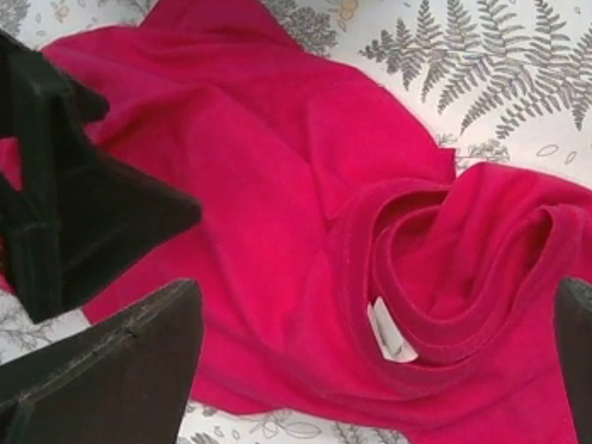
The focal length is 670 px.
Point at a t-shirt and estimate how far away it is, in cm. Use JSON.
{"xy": [376, 283], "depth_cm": 30.7}
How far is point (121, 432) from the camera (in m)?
0.104
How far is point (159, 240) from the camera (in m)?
0.285
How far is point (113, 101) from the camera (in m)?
0.373
